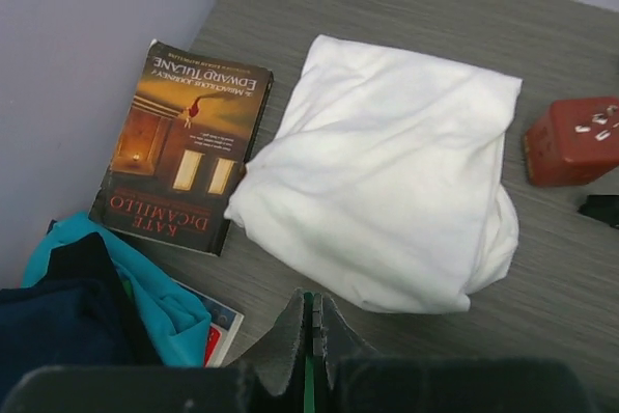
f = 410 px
In a pixel editor, which arrow, left or right, would you hold to drag a marker placed on the red block at (578, 142) over to the brown book at (174, 171)?
Left
If the red block at (578, 142) were moved slightly rightward in the frame, would it get farther from the brown book at (174, 171) in the image?
Yes
